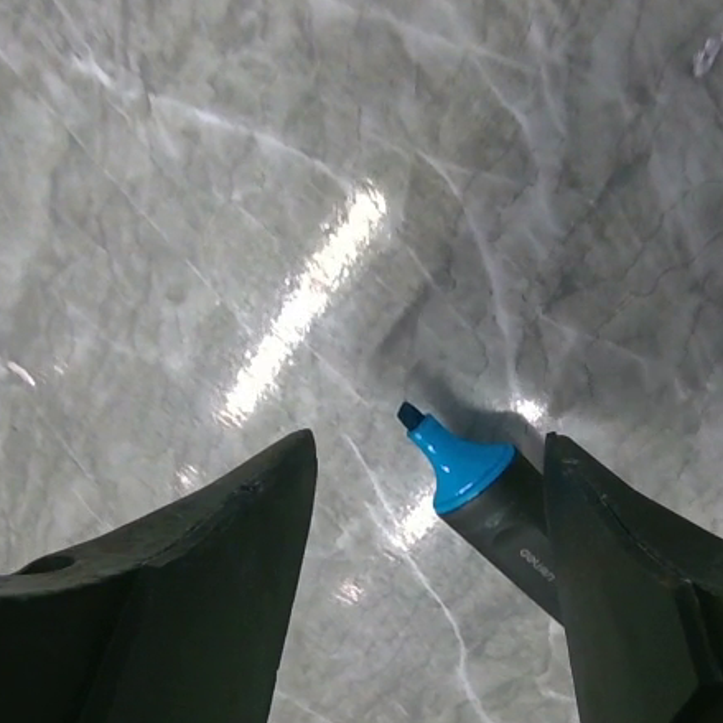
Distance from the fingertips to the blue cap at (466, 466): 1.4 centimeters.
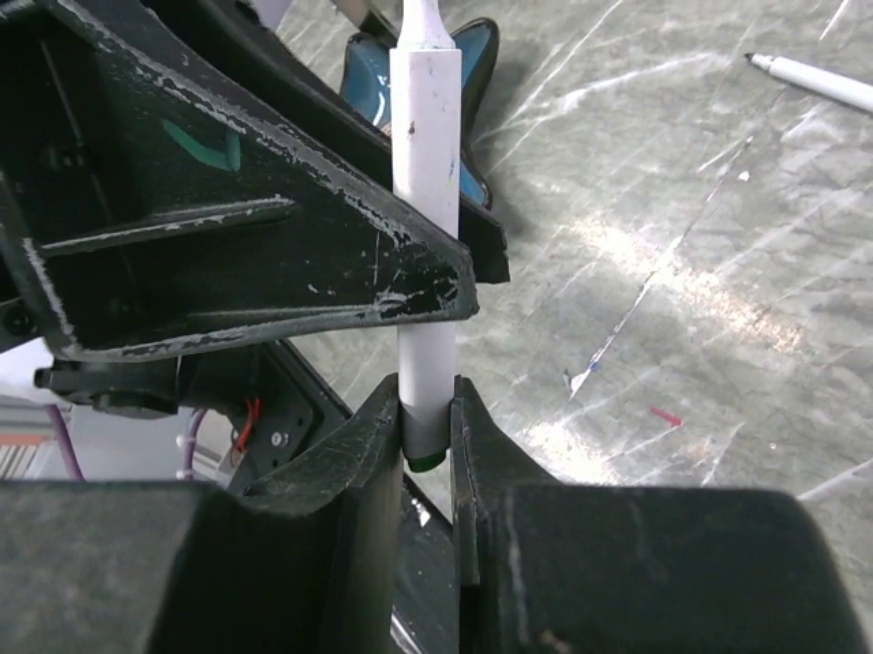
Distance from the fingertips to the white pen at (843, 89): 25.6 centimeters.
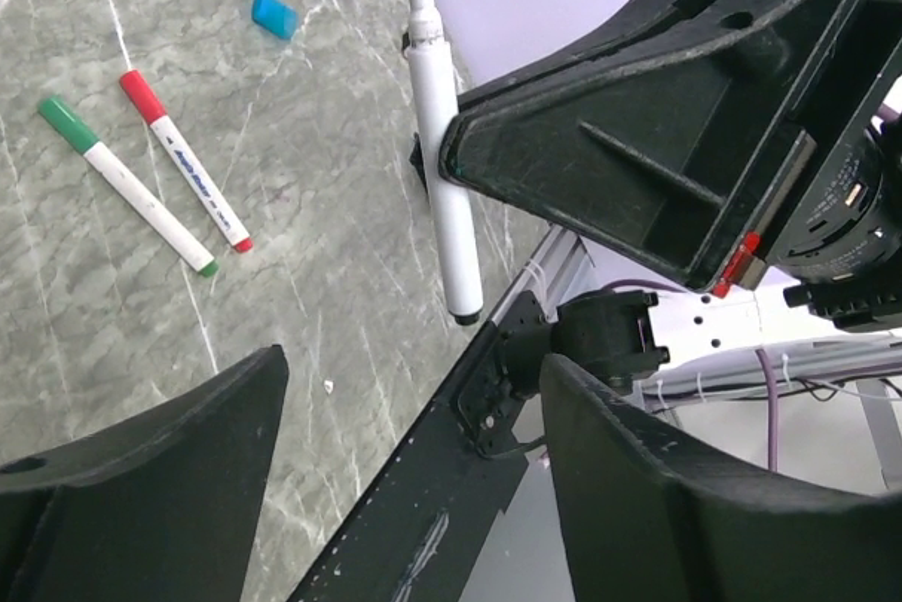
Distance from the fingertips to the white pen at (430, 52): 7.4 centimeters.
